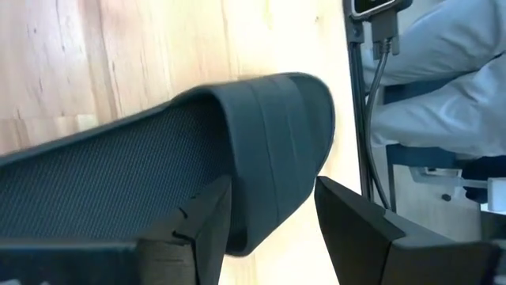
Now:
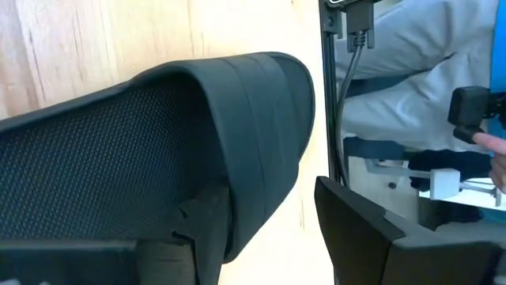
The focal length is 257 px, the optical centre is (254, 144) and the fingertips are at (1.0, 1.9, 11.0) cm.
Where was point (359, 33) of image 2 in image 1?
[384, 41]
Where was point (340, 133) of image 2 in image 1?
[377, 140]
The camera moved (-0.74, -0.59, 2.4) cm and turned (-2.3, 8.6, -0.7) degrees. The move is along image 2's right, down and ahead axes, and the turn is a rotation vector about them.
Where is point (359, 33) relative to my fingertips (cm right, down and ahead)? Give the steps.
Same point in image 1: (384, 41)
Lens distortion: small
With the camera's turn undone = (384, 41) rotated by (2.3, -8.6, 0.7) degrees = (342, 37)
Disparity in x = 342 - 359 = -17 px
Pixels from centre = 342 - 254 = 88 px
Depth = (focal length × move right - pixels from centre × move ahead) / disparity = (257 × (-0.74) - 88 × 2.4) / (-17) = (-190.18 - 211.2) / (-17) = -401.38 / (-17) = 23.6 cm
Right of the camera = (x - centre x) × depth / focal length = (359 - 254) × 23.6 / 257 = 9.6 cm
Down from the camera = (y - centre y) × depth / focal length = (33 - 144) × 23.6 / 257 = -10.2 cm
From the fingertips = (right, down, depth) - fingertips = (9.6, -10.2, 23.6) - (1.0, 1.9, 11.0) = (8.6, -12.1, 12.6) cm
Between the fingers? no
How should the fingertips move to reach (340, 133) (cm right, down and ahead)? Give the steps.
Same point in image 1: (377, 140)
Lens distortion: small
With the camera's turn undone = (377, 140) rotated by (2.3, -8.6, 0.7) degrees = (333, 131)
Disparity in x = 333 - 340 = -7 px, too small to triangulate
Depth ≈ 26.3 cm
Right of the camera = (x - centre x) × depth / focal length = (340 - 254) × 26.3 / 257 = 8.8 cm
Down from the camera = (y - centre y) × depth / focal length = (133 - 144) × 26.3 / 257 = -1.1 cm
From the fingertips = (right, down, depth) - fingertips = (8.8, -1.1, 26.3) - (1.0, 1.9, 11.0) = (7.8, -3.0, 15.3) cm
Between the fingers? no
